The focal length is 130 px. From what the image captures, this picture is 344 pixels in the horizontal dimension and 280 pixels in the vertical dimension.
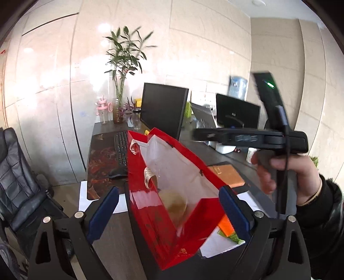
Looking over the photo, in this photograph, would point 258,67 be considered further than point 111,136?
Yes

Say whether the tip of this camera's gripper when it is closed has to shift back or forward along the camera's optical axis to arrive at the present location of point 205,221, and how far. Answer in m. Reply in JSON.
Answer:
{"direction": "forward", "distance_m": 0.037}

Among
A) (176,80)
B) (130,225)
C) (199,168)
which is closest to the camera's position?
(199,168)

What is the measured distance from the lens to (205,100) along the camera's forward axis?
5.424 ft

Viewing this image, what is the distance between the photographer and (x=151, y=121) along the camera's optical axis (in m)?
0.83

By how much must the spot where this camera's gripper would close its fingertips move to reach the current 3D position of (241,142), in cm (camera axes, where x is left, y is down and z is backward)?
(-8.2, -4.3, -0.4)

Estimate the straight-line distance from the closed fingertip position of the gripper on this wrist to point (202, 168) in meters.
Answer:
0.09

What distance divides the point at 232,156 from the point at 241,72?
5.839 ft

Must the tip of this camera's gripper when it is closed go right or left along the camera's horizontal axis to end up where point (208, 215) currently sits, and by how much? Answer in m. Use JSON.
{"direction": "right", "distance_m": 0.054}

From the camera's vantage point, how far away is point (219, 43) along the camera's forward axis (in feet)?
4.23

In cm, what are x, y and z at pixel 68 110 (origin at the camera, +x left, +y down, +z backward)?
(100.8, -38.4, -100.6)

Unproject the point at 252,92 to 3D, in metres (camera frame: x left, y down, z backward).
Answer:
(-1.495, -1.018, -1.872)

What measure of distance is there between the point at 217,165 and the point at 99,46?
1.41 m

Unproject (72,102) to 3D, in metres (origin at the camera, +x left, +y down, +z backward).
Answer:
(0.957, -0.462, -0.987)

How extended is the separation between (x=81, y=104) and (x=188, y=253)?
4.597ft

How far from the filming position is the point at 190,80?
1443mm

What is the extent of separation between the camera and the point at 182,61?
126.8cm

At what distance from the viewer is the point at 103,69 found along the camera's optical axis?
978mm

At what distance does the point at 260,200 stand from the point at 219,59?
1.77 meters

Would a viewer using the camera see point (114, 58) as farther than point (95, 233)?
Yes

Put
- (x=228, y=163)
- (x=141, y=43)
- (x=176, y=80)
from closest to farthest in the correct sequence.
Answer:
(x=228, y=163) < (x=141, y=43) < (x=176, y=80)

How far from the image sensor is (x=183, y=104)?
1.789 ft

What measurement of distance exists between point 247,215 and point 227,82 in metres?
2.09

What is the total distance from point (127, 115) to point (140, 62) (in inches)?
23.54

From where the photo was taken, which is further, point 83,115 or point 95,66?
point 83,115

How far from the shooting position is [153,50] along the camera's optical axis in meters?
1.08

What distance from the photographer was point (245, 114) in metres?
0.89
